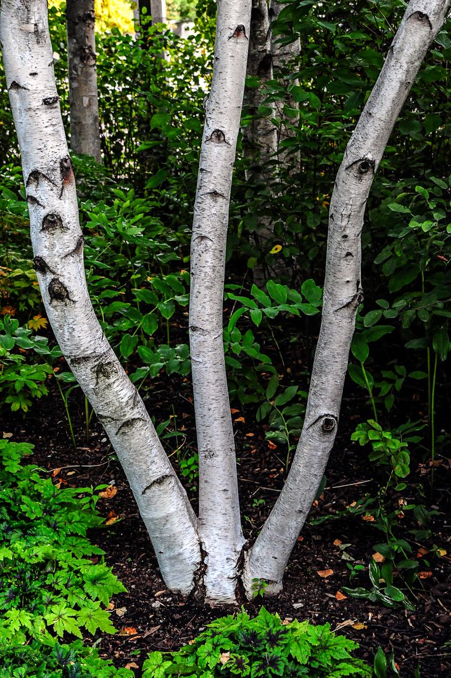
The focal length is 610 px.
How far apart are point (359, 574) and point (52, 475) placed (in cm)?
153

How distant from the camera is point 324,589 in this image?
2.35 metres

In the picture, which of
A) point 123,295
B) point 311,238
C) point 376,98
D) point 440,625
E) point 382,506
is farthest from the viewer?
point 123,295

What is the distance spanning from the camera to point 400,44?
1660 mm

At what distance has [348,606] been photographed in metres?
2.27

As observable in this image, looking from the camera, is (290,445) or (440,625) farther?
(290,445)

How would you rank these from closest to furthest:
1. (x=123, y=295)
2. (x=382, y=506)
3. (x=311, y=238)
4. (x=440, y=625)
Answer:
(x=440, y=625), (x=382, y=506), (x=311, y=238), (x=123, y=295)

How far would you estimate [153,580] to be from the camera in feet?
7.93

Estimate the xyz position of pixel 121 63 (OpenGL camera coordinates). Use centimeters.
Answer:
(-102, 270, -598)

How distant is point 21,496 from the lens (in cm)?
252

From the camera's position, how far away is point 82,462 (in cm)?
312

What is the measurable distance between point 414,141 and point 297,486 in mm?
1970

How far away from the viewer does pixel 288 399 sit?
2816 millimetres

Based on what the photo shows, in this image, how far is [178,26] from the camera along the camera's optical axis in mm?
18656

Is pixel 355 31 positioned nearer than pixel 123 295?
Yes

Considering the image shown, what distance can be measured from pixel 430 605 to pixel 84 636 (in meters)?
1.27

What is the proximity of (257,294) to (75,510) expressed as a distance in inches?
49.8

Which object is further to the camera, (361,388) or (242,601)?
(361,388)

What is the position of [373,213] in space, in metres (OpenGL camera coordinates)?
(0.66, 0.56, -2.71)

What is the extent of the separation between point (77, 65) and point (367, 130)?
155 inches

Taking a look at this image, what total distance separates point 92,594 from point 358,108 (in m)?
2.23

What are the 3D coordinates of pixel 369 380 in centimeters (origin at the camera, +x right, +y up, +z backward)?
(60, -17, -255)

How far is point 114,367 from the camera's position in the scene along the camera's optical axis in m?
2.03
